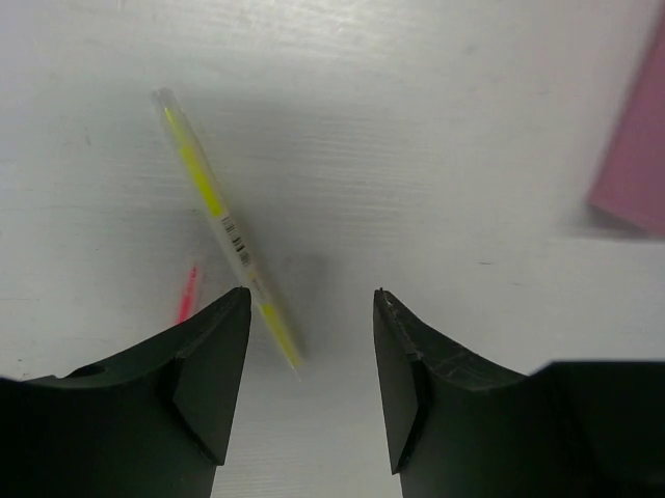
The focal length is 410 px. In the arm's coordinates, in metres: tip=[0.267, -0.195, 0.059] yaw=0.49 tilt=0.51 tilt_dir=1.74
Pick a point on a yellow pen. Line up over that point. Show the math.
Yellow pen: at (177, 125)
Going straight down, the gripper lands at: (295, 246)
Offset right in the picture ≈ -0.048 m
Offset up in the picture ≈ 0.057 m
Picture right, in the arm's axes = (cos(yaw), sin(yaw)) = (cos(0.49), sin(0.49)) = (0.882, 0.471)
Picture up, in the arm's axes = (-sin(yaw), cos(yaw)) = (-0.471, 0.882)
Move = offset right × picture right + offset up × picture up = -0.048 × (0.882, 0.471) + 0.057 × (-0.471, 0.882) = (-0.069, 0.028) m
New position = tip + move = (0.267, -0.195) + (-0.069, 0.028) = (0.198, -0.167) m
Length of the move = √((-0.069)² + 0.028²) = 0.074 m
Lined up to begin with (within 0.02 m)? 0.074 ≥ 0.02, so no
